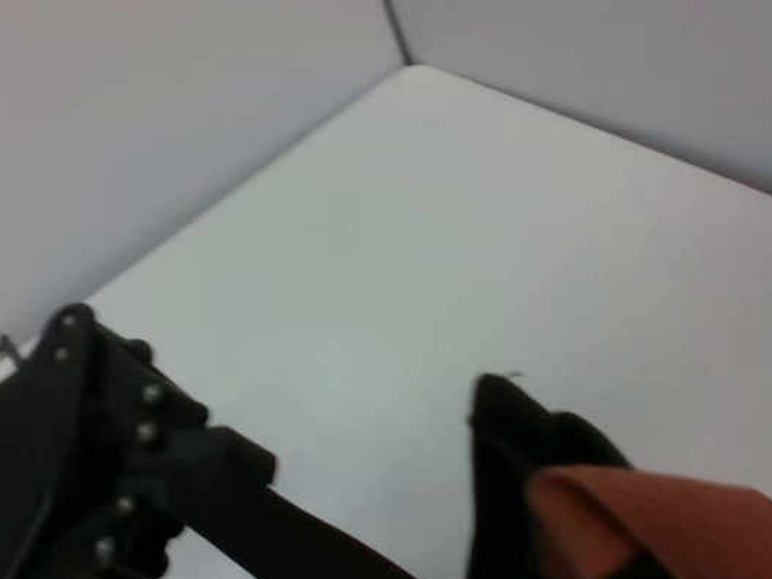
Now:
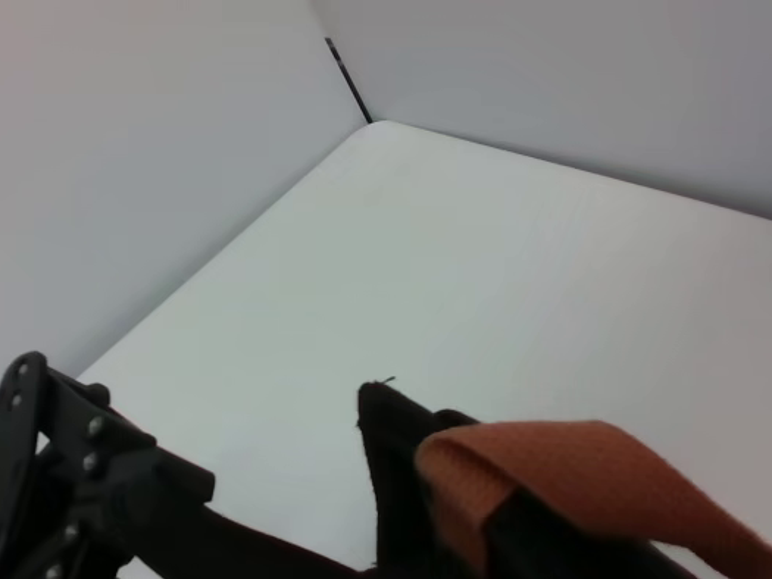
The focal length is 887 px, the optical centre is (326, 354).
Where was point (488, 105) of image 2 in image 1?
[540, 58]
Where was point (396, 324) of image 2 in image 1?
[421, 283]
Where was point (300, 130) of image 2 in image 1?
[335, 65]
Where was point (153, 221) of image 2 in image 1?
[174, 149]
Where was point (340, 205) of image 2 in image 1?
[371, 150]
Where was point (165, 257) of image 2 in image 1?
[183, 189]
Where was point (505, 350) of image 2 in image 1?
[534, 322]
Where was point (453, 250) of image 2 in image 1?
[488, 210]
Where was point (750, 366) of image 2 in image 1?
out of view
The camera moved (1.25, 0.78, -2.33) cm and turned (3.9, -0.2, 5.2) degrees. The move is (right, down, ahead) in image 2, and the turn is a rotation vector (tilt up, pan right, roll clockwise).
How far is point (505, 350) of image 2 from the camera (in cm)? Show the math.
Same point in image 1: (534, 322)
Lens distortion: small
With the camera's turn undone = (534, 322) rotated by (-3.9, 0.2, -5.2) degrees = (536, 363)
Disparity in x = 536 - 505 = 31 px
Pixels from centre = 536 - 326 = 210 px
Depth = (focal length * move right - pixels from centre * move ahead) / disparity = (887 * 1.25 - 210 * (-2.33)) / 31 = (1108.75 - (-489.3)) / 31 = 1598.05 / 31 = 51.5 cm
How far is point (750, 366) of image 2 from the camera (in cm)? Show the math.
Same point in image 1: out of view, so can't triangulate
Depth ≈ 43.5 cm
